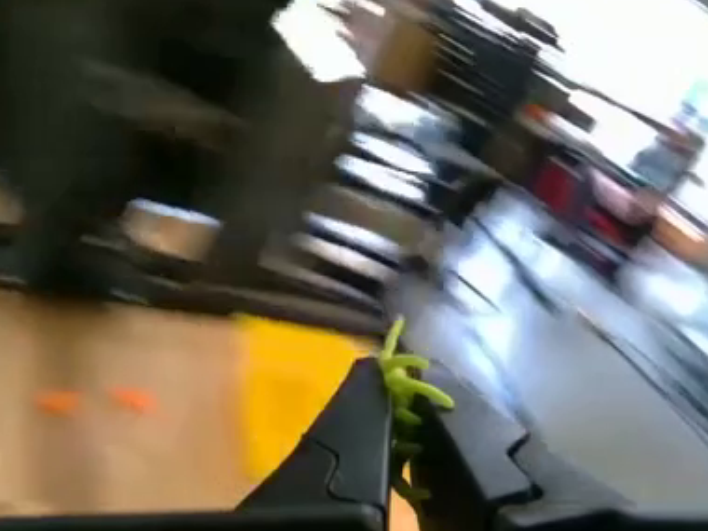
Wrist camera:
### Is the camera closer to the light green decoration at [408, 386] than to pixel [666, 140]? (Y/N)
Y.

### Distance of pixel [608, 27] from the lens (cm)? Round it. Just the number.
366

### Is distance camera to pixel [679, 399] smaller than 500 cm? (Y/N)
Y.

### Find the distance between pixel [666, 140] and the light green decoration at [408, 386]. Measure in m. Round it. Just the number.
4.26

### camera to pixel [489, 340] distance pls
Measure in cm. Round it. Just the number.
277

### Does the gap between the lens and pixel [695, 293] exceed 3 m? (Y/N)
Y.

